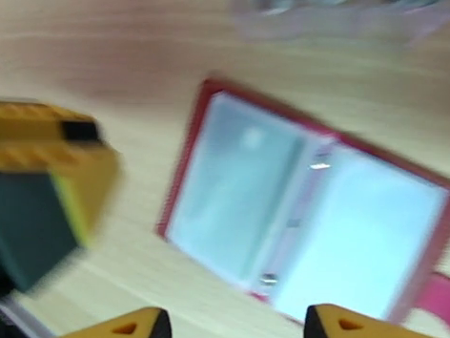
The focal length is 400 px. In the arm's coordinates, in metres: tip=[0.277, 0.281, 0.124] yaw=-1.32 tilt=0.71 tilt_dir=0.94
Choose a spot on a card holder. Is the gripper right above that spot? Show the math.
Card holder: at (302, 214)
Spot straight below the gripper: (345, 233)
Offset right in the image ≈ -0.023 m
Offset up in the image ≈ 0.009 m
Image right, in the arm's axes = (cos(yaw), sin(yaw)) = (cos(-1.32), sin(-1.32)) = (0.248, -0.969)
Image up, in the arm's axes = (-sin(yaw), cos(yaw)) = (0.969, 0.248)
Move = offset right · image right + offset up · image up = -0.023 · (0.248, -0.969) + 0.009 · (0.969, 0.248) = (0.003, 0.025) m
New position = tip + move = (0.277, 0.281) + (0.003, 0.025) = (0.280, 0.306) m
Distance to move = √(0.003² + 0.025²) = 0.025 m
Lined up (within 0.02 m)? 0.025 ≥ 0.02, so no
